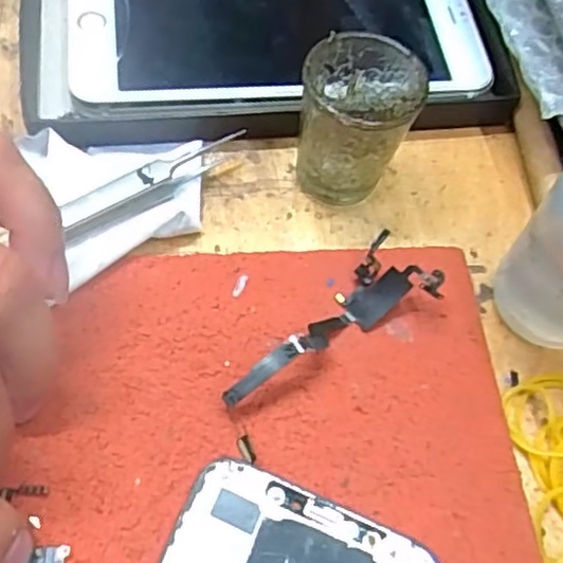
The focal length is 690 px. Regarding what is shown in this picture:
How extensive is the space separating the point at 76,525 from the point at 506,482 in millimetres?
117

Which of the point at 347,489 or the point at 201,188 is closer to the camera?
the point at 347,489

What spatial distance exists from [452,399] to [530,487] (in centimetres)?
3.2

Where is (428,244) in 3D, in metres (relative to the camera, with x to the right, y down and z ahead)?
(0.048, -0.012, 0.230)

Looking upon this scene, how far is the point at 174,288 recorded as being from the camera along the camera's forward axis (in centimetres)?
21.2

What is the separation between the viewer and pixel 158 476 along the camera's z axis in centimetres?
18.7

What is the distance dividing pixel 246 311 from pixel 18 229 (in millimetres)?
74

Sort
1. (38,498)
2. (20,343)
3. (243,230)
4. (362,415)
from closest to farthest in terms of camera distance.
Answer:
(20,343) < (38,498) < (362,415) < (243,230)

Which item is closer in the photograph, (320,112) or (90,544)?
(90,544)

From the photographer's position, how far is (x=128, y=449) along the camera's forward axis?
0.19 m

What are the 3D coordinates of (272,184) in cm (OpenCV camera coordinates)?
(-0.3, -3.4, 23.9)

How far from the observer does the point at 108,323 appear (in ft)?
0.67

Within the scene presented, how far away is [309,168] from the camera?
22.5cm

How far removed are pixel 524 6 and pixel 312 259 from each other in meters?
0.11

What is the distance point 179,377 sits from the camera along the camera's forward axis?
0.20 meters

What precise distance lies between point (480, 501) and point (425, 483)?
1.5 cm

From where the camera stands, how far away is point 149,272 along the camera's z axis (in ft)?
0.70

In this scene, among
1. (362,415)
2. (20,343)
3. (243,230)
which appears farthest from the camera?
(243,230)

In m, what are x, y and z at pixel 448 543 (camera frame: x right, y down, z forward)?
(0.044, 0.069, 0.187)

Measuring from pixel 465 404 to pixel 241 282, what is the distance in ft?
0.25

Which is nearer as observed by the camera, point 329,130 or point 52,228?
point 52,228

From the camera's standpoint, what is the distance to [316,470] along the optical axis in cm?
19.3

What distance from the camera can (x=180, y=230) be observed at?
0.22 meters
